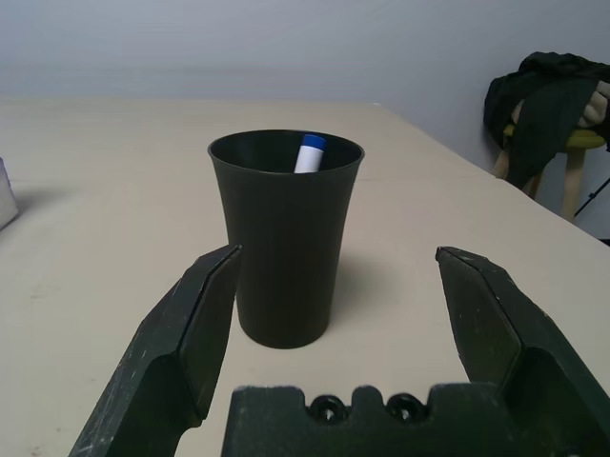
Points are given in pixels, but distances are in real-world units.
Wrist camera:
- Between pixel (146, 298) and pixel (101, 231), how far is it?
- 12.5cm
- Pixel (35, 58) vs pixel (376, 355): is the first one nearer the camera? Reply YES or NO.
- NO
- Looking at this photo, what's the depth of pixel (146, 298)?
- 27.0cm
- Give me the direct distance from pixel (35, 58) to pixel (56, 350).
- 131.5cm
- Distance between pixel (289, 362) and pixel (228, 160) please
- 12.7cm
- What is the depth value of pixel (289, 362)?
- 22.4cm
- Farther one, pixel (228, 160) or pixel (101, 231)?
- pixel (101, 231)
- How far is pixel (56, 350) from where the picture was taken?
- 22.4cm
